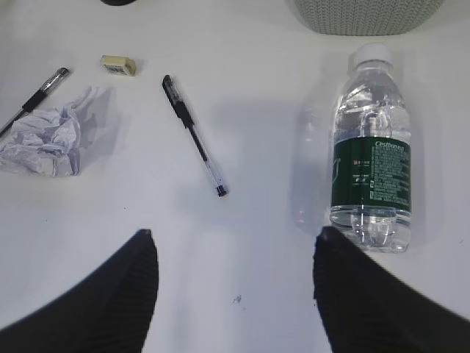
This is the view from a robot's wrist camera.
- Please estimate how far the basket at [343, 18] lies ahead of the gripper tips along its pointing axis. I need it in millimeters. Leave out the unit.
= 261
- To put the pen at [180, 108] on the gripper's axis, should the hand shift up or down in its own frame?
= down
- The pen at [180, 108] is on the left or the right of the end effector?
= left
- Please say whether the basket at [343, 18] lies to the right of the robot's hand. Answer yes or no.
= Yes
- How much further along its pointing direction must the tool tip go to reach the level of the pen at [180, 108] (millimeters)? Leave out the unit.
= 276
